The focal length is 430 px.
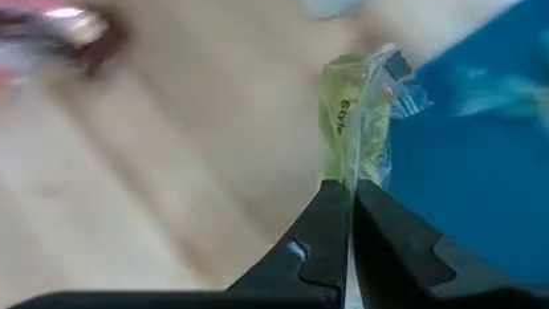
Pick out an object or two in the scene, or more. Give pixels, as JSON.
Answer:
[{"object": "small green wrapped candy", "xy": [357, 121]}]

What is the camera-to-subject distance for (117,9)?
259mm

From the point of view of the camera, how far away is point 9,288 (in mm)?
243

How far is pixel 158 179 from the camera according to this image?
0.25m

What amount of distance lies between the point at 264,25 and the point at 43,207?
160 mm

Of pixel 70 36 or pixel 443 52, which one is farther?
pixel 443 52

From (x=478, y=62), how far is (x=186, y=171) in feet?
0.62

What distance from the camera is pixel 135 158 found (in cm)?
25.1

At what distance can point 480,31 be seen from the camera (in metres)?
0.19

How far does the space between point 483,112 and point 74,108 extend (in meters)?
0.24

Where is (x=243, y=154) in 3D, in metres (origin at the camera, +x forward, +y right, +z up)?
(0.253, -0.017, 0.000)

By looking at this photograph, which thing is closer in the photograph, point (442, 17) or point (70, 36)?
point (70, 36)

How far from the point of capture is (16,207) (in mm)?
247

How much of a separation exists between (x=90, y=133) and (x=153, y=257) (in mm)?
78

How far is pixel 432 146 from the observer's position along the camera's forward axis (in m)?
0.26

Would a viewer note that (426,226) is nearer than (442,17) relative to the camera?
Yes

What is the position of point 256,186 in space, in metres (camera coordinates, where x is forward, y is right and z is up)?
(0.252, -0.010, -0.018)

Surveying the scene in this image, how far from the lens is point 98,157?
0.823ft
